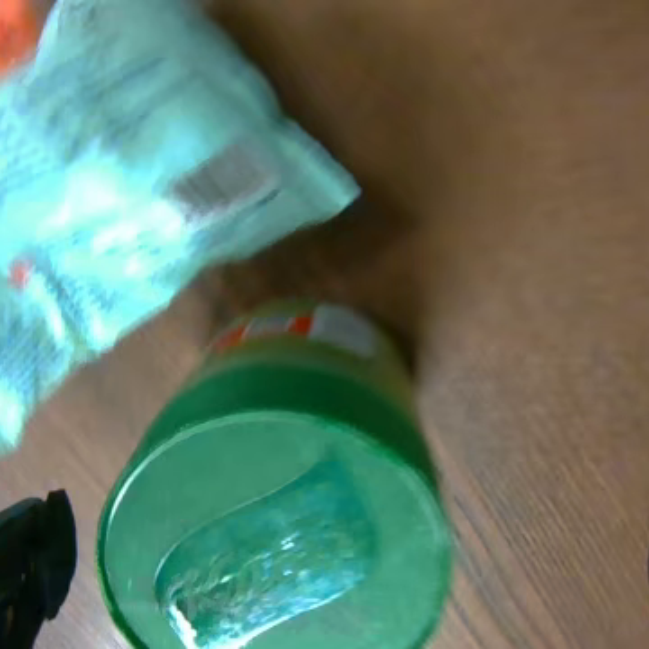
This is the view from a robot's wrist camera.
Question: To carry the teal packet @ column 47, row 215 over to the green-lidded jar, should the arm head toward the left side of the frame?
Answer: no

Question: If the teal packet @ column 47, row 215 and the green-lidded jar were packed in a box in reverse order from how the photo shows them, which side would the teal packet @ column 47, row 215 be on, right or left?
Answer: right

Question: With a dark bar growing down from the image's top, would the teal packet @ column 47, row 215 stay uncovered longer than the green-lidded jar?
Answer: no

